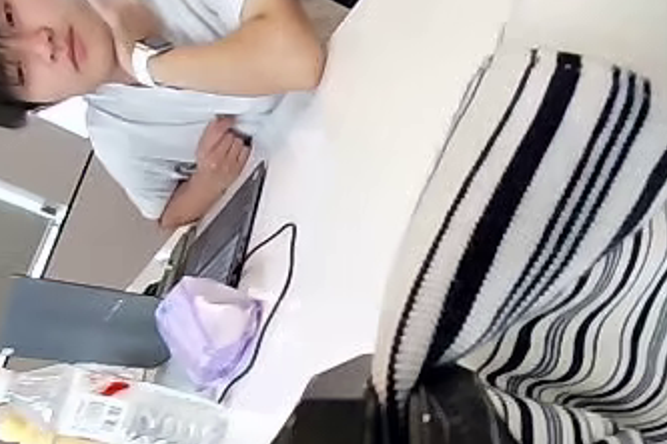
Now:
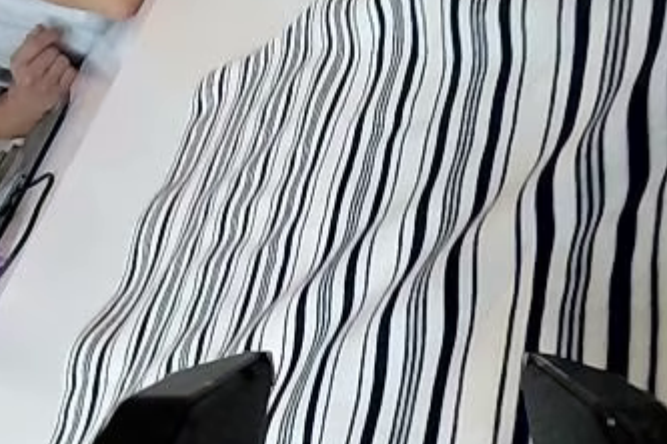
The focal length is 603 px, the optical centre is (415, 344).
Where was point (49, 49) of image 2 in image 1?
[227, 134]
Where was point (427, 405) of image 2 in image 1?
moved
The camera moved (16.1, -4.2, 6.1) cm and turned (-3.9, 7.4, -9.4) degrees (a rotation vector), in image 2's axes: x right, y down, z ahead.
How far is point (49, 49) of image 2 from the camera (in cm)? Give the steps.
Same point in image 1: (227, 134)
Lens distortion: small
Without the rotation = (227, 134) rotated by (3.9, -7.4, 9.4) degrees = (175, 38)
Parallax in x = 175 − 49 = 126 px
Pixels from centre = 175 − 415 = -240 px
Depth = (focal length × move right − pixels from centre × move ahead) / parallax = (603 × 16.1 − (-240) × 6.1) / 126 = (9708.3 − (-1464)) / 126 = 11172.3 / 126 = 88.7 cm
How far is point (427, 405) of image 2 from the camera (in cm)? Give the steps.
Same point in image 1: it moved, so can't triangulate
Depth ≈ 15.2 cm
